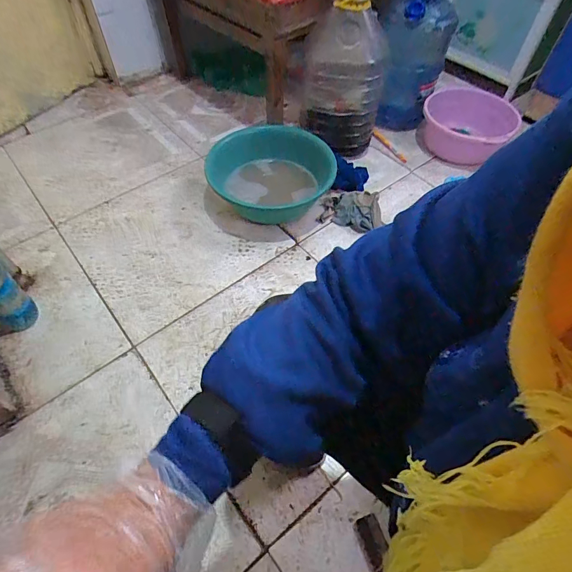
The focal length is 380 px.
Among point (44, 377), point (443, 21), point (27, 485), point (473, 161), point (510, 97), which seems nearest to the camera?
point (27, 485)

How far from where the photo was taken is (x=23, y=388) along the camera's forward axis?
814 mm

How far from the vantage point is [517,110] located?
137.1cm

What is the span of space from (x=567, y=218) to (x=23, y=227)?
1261 millimetres

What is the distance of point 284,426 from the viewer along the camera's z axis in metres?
0.28

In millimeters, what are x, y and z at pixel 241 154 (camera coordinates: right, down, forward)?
(-129, -383, 1110)

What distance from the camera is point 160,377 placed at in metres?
0.82

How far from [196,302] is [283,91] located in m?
0.80

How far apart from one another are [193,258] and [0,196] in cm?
66.2

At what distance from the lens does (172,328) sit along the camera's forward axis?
89.0 centimetres

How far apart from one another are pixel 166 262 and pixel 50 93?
3.183 feet

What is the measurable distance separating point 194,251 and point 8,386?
19.78 inches

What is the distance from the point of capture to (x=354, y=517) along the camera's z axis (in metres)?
0.68

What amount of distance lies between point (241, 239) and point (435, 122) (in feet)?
2.67

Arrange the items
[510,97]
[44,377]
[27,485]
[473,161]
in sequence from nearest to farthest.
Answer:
[27,485] → [44,377] → [473,161] → [510,97]

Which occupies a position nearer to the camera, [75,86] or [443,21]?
[443,21]

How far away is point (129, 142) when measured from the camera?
4.235 feet

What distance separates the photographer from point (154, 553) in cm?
21.2

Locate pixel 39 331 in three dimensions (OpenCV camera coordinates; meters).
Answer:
(-0.580, 0.107, 0.893)

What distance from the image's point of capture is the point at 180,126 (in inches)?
52.24

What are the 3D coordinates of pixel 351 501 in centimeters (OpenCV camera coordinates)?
(12.0, 39.5, 69.5)

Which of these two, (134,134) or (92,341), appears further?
(134,134)

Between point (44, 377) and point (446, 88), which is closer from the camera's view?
point (44, 377)
